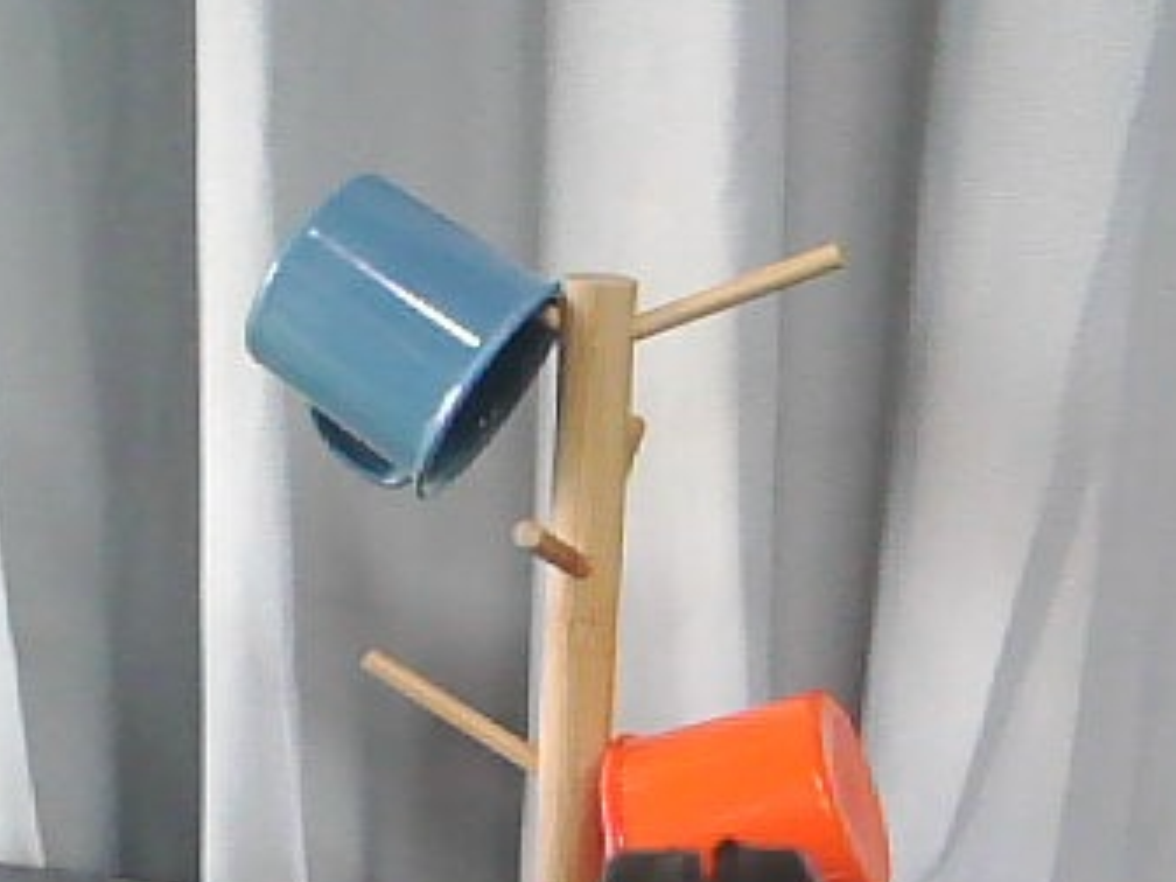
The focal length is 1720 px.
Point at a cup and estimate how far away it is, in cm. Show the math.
Pixel: (397, 320)
Edge pixels: (277, 257), (510, 412)
Apparent span = √((510 - 277)² + (412 - 257)²) = 280 px
Physical span ≈ 8.1 cm
Depth = focal length · physical span / apparent span = 1720 · 8.1 / 280 = 49.8 cm
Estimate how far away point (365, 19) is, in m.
0.628
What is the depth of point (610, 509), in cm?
49.8
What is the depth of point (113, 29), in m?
0.666
